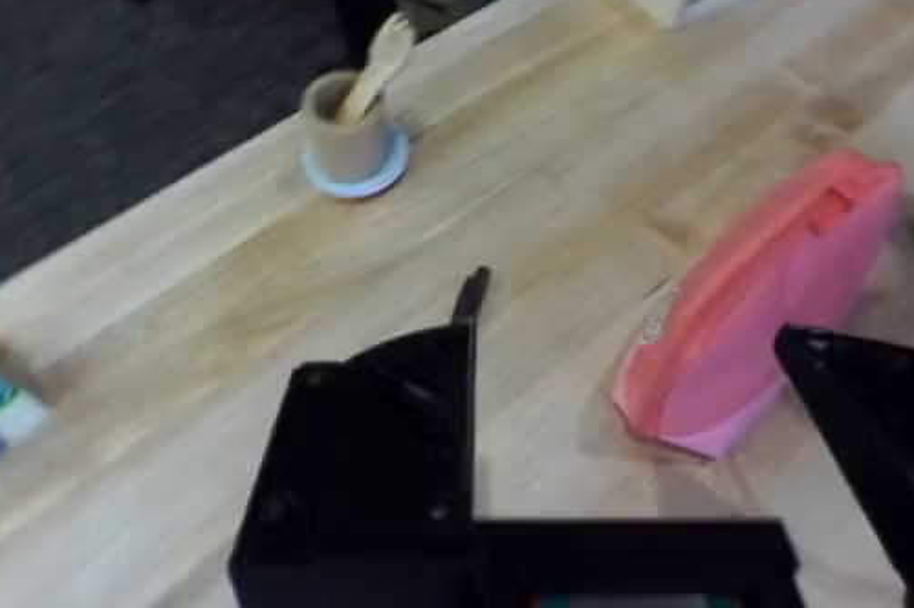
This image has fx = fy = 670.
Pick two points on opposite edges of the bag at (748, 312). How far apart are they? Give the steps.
Actual span ≈ 22.4 cm
Endpoints: (642, 438), (878, 160)
Span in the image = √((878 - 642)² + (438 - 160)²) = 365 px
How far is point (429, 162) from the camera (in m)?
0.534
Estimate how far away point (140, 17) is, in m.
1.977
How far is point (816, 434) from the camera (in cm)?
41.1
